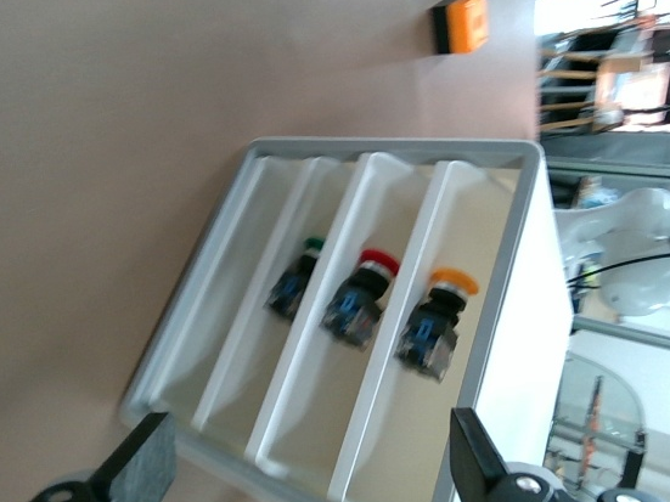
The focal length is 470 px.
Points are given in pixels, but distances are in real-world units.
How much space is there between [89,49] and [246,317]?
234 mm

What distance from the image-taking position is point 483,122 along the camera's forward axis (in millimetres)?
1022

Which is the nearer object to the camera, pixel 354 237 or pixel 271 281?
pixel 354 237

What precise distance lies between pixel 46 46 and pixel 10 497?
1.069 ft

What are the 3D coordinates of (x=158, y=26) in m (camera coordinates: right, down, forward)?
(-0.143, -0.183, 0.380)

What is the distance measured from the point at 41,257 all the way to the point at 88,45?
0.157m

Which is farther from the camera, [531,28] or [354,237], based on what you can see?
[531,28]

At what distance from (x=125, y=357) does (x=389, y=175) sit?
276mm

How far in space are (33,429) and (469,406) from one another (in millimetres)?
319

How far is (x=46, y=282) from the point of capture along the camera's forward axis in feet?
1.136

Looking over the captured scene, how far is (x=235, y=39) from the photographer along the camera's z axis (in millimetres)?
444

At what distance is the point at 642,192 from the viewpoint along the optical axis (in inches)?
31.99

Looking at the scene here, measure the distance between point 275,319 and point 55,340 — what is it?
0.171 metres

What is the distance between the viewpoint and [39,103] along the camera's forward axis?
322mm

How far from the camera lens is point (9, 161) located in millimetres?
314

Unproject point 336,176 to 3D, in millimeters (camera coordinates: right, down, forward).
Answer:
(1, -69, 438)

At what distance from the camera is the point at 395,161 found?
0.386 meters

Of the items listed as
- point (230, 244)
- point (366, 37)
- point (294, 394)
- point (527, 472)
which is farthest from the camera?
point (366, 37)

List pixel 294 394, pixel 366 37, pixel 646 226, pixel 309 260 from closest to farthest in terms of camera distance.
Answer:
pixel 294 394
pixel 309 260
pixel 366 37
pixel 646 226

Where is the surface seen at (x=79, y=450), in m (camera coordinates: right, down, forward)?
(-0.209, 0.163, 0.389)

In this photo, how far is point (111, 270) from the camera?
0.386m

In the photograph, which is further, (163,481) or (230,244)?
(230,244)

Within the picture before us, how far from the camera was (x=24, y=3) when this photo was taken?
0.305 metres
